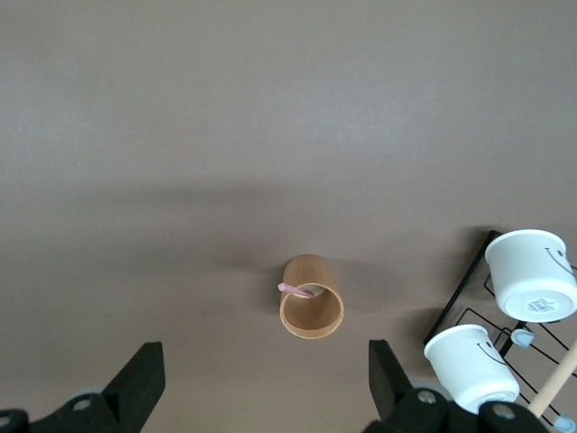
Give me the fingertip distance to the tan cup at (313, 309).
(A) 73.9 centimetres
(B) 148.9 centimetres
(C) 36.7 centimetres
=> (C)
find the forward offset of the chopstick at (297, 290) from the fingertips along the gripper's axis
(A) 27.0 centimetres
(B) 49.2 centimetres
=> (A)
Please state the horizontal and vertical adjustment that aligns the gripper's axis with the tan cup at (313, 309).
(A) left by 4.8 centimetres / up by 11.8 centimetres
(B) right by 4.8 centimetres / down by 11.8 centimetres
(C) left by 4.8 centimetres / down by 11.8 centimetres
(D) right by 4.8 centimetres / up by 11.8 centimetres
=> (B)
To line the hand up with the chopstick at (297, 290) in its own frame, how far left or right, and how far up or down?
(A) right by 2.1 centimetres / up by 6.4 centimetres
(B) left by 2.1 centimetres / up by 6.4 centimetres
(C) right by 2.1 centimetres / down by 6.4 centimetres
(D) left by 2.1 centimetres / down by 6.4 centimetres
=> (C)
